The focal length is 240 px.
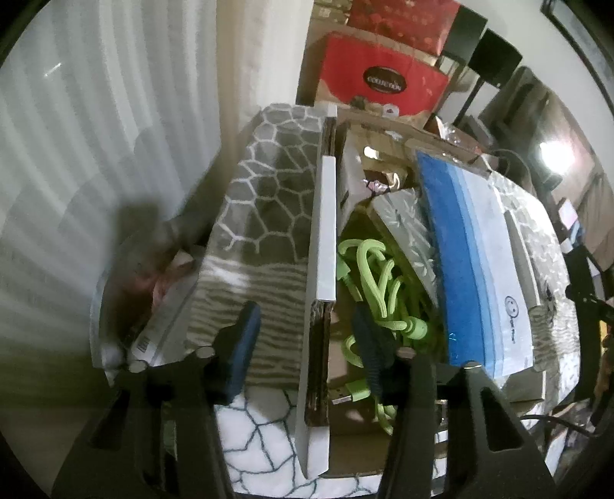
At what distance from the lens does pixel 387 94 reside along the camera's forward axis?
485 mm

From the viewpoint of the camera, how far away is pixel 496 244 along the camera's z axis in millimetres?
139

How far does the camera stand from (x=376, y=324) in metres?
0.093

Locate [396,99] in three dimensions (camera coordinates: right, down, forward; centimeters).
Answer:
(23.9, -39.9, 49.3)

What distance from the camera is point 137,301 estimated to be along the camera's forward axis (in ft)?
1.184

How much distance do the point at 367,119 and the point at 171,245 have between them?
0.420 metres

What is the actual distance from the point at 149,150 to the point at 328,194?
0.954 ft

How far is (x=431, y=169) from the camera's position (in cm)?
15.9

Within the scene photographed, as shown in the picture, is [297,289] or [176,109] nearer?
[297,289]

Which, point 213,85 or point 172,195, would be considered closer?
point 213,85

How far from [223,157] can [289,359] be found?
1.217 feet

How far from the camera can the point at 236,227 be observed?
7.09 inches

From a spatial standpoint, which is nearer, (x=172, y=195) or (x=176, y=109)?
(x=176, y=109)

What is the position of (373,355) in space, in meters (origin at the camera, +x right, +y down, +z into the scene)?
(0.025, 0.038, 0.079)

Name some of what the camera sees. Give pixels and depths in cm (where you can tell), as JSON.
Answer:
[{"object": "white cardboard box", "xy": [322, 230]}, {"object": "grey honeycomb-patterned blanket", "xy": [269, 184], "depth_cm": 20.4}, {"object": "white curtain", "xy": [96, 134]}, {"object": "blue-and-white pouch", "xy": [476, 261], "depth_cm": 12.9}, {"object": "silver patterned packet", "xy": [407, 223], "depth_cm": 13.9}, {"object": "lime-green cable", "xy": [367, 271]}]

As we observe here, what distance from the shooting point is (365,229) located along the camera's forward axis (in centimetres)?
15.6

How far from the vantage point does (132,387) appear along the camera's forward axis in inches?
1.96
